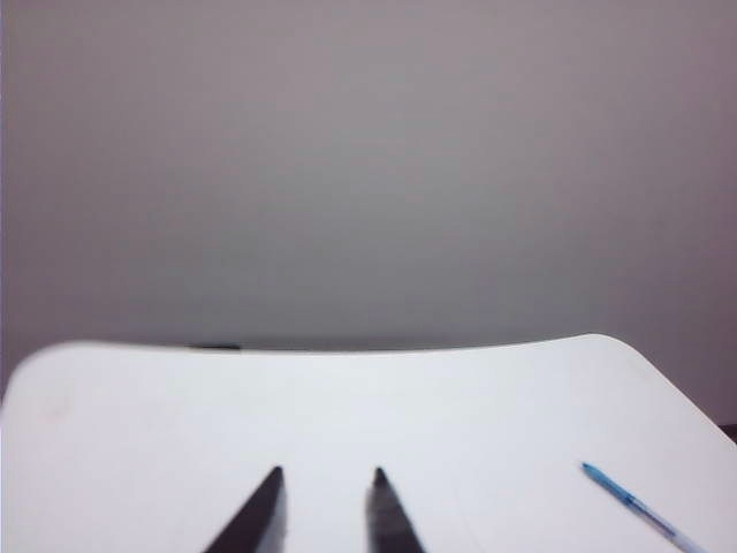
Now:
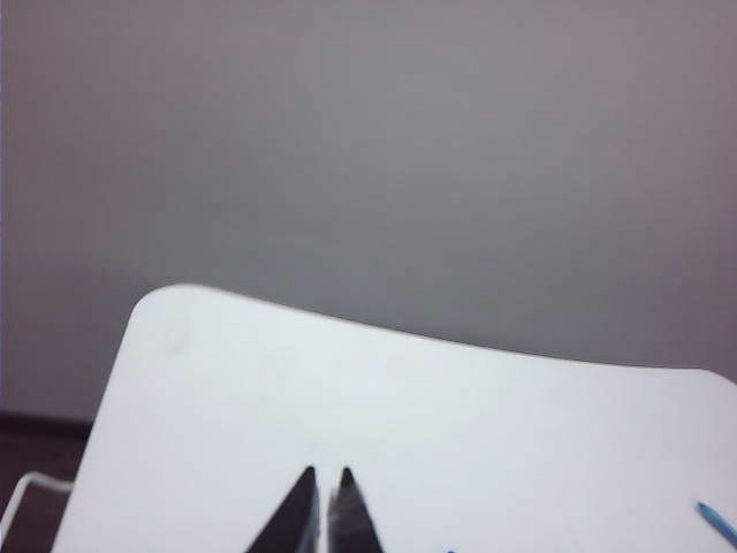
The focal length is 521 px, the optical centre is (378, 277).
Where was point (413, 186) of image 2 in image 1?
[308, 201]
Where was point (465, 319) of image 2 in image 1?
[386, 318]
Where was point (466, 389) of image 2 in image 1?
[362, 397]
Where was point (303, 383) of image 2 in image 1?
[194, 423]
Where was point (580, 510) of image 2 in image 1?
[470, 492]
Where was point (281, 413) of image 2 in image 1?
[171, 458]
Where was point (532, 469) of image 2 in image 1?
[425, 462]
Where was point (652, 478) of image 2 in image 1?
[540, 447]
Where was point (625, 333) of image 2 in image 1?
[538, 305]
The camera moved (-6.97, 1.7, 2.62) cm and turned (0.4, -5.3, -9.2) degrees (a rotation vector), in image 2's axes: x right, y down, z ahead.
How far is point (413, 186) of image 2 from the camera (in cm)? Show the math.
Same point in image 1: (308, 201)
Lens distortion: small
With the camera's turn undone = (308, 201) rotated by (-0.4, 5.3, 9.2) degrees = (369, 199)
Parallax in x = 369 - 413 = -44 px
Pixels from centre = 369 - 378 = -9 px
Depth = (focal length * move right - pixels from centre * move ahead) / parallax = (521 * (-6.97) - (-9) * 2.62) / (-44) = (-3631.37 - (-23.58)) / (-44) = -3607.79 / (-44) = 82.0 cm
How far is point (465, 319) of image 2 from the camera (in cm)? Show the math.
Same point in image 1: (386, 318)
Lens distortion: small
With the camera's turn undone = (386, 318) rotated by (-0.4, 5.3, 9.2) degrees = (427, 327)
Parallax in x = 427 - 465 = -38 px
Pixels from centre = 427 - 378 = 49 px
Depth = (focal length * move right - pixels from centre * move ahead) / parallax = (521 * (-6.97) - 49 * 2.62) / (-38) = (-3631.37 - 128.38) / (-38) = -3759.75 / (-38) = 98.9 cm
